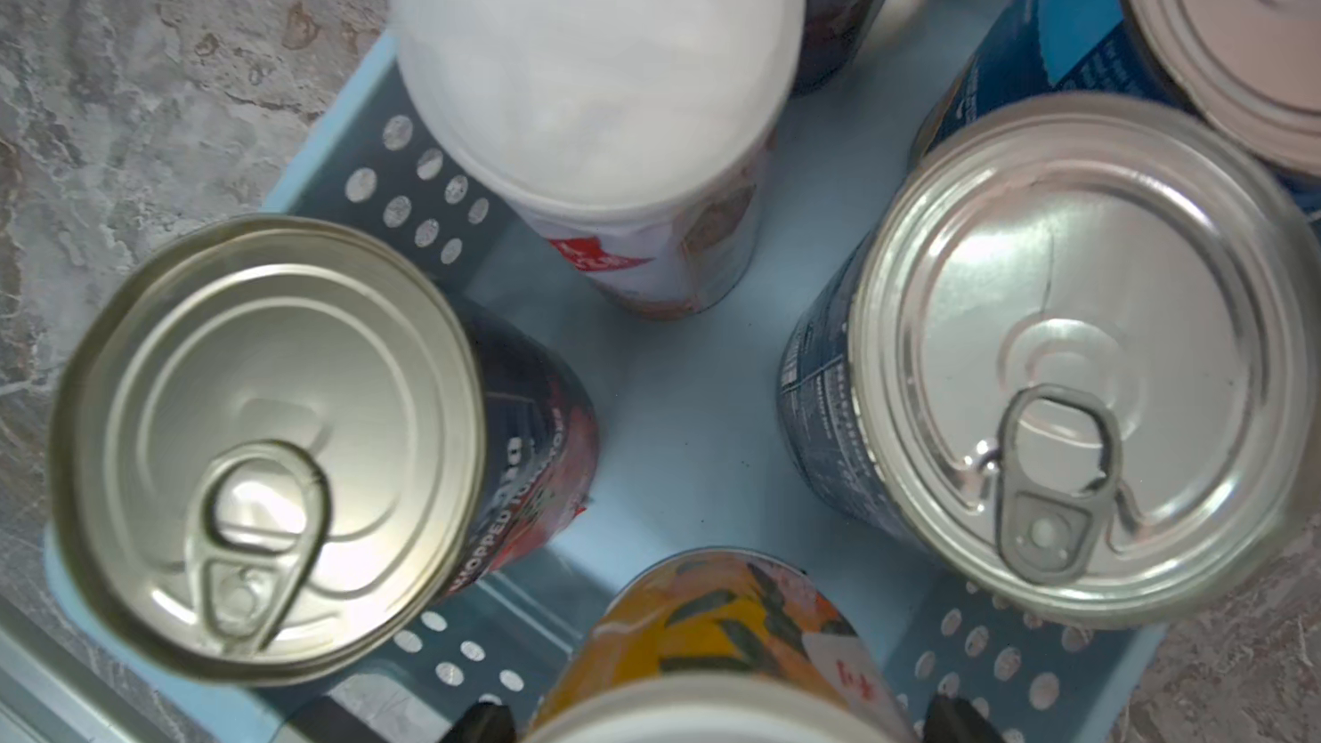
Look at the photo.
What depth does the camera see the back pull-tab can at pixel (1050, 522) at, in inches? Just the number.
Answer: 3.8
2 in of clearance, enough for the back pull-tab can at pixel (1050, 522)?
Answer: Yes
